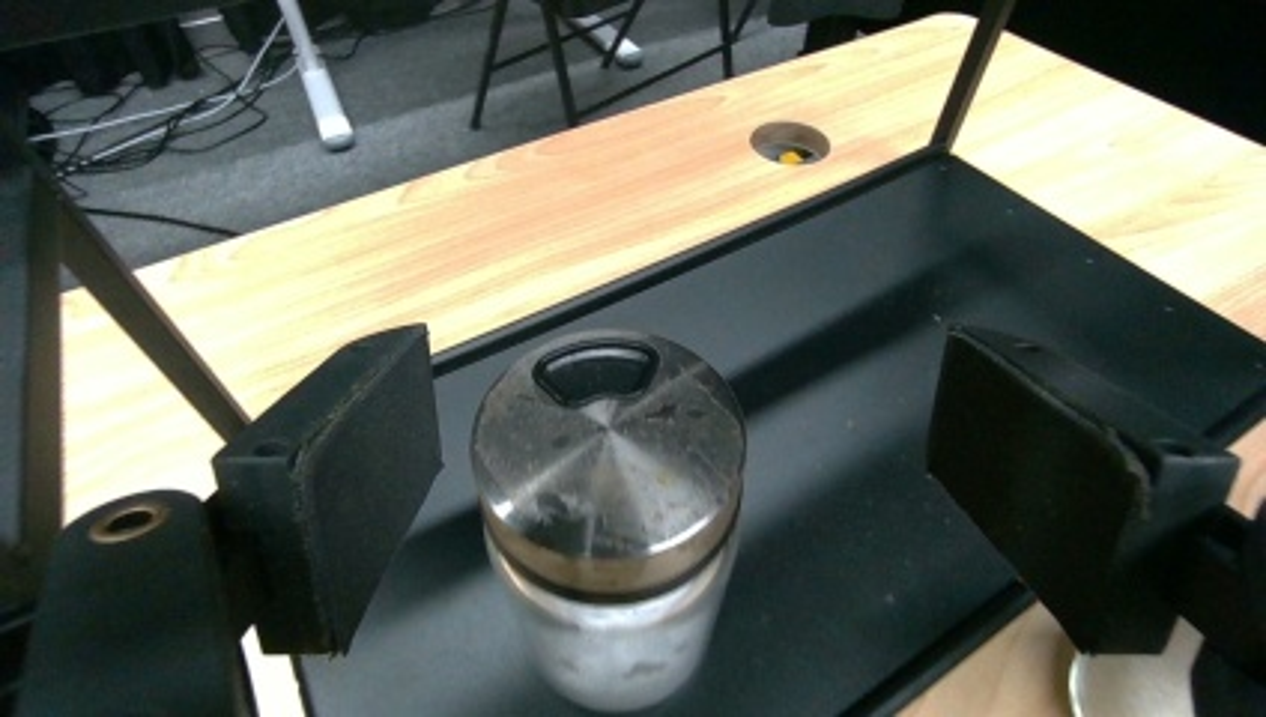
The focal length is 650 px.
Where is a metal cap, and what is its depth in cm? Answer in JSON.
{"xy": [607, 446], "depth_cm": 12.3}
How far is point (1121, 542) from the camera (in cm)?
6.8
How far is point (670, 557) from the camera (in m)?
0.114
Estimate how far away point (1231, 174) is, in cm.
38.4
